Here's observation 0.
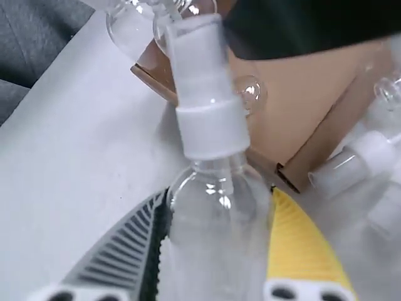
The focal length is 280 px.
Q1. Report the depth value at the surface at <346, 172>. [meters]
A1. approximately 0.158 m

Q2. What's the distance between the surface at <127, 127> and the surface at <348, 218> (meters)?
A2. approximately 0.221 m

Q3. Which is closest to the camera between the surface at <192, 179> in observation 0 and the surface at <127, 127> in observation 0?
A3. the surface at <192, 179> in observation 0

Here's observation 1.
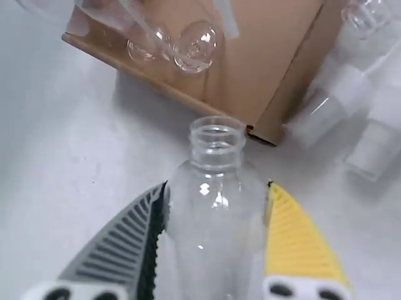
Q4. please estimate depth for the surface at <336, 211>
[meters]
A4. approximately 0.148 m

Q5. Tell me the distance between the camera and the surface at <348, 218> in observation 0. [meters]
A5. approximately 0.161 m

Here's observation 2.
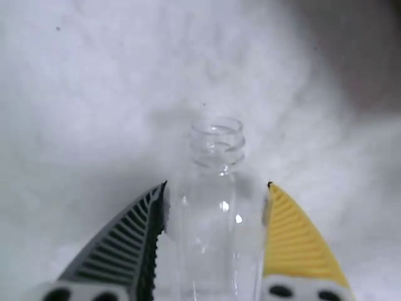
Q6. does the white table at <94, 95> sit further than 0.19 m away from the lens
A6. nope

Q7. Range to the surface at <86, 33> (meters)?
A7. approximately 0.108 m

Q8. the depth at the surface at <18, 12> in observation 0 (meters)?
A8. approximately 0.376 m

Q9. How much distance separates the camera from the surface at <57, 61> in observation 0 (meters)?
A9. approximately 0.447 m

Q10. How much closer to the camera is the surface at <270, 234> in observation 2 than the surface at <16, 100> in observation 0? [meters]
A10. 0.360 m

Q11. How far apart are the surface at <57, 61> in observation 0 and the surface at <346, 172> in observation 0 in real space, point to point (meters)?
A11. approximately 0.450 m

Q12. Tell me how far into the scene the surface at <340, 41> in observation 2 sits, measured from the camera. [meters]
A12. approximately 0.108 m

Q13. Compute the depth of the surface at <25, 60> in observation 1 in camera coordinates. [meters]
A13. approximately 0.336 m

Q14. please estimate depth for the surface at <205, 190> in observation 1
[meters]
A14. approximately 0.132 m

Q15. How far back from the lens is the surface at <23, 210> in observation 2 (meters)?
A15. approximately 0.143 m

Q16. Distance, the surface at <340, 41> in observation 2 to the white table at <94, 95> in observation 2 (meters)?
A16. approximately 0.100 m

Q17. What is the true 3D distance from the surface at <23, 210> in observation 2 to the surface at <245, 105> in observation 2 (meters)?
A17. approximately 0.122 m

